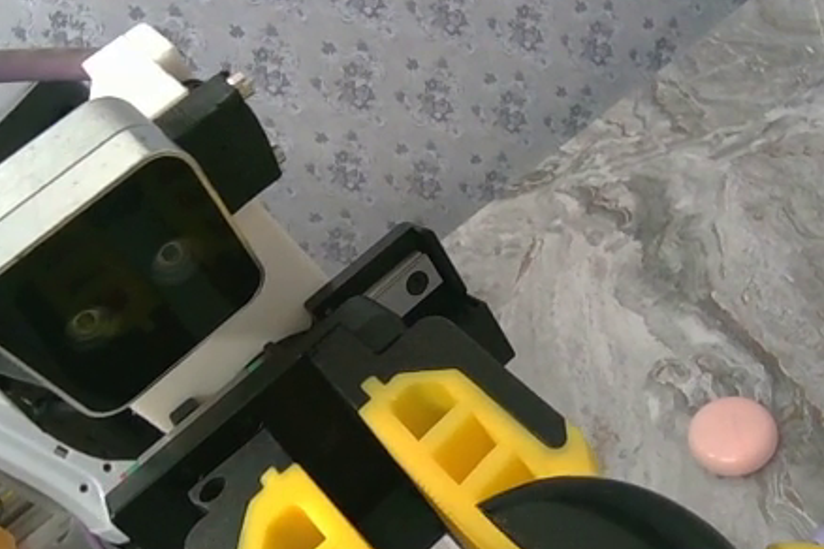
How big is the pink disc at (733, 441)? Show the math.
Real span ≈ 4.6 cm
Opposite edges: (733, 397), (733, 474)
Span in the image = 474 - 397 = 77 px
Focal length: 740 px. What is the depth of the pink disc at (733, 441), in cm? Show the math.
Distance = focal length * real span / span in the image = 740 * 4.6 / 77 = 44.2 cm
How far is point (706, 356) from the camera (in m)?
0.49
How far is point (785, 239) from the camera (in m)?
0.51
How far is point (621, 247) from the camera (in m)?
0.60
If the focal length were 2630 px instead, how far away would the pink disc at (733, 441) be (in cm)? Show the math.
Distance = focal length * real span / span in the image = 2630 * 4.6 / 77 = 157.1 cm
